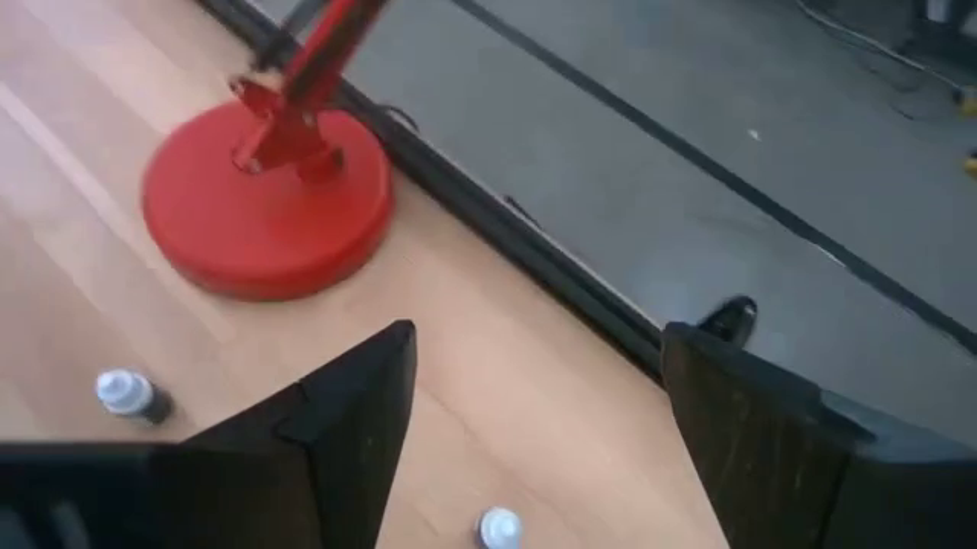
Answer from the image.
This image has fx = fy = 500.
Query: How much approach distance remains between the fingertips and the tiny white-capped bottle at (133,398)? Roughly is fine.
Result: 0.10 meters.
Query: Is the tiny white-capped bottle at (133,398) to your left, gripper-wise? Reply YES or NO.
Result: YES.
